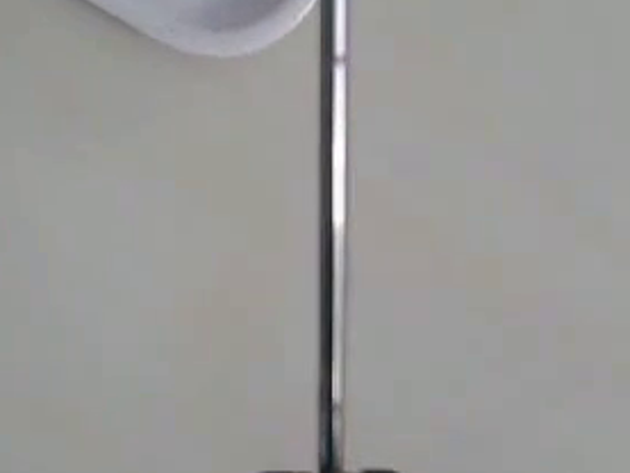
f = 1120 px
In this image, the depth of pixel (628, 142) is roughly 303 millimetres.
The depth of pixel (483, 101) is 305 millimetres.
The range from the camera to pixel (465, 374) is 305 millimetres.
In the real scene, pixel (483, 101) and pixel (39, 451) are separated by 156 millimetres, point to point.
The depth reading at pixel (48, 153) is 311 millimetres.
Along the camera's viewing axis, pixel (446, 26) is 305 millimetres out.
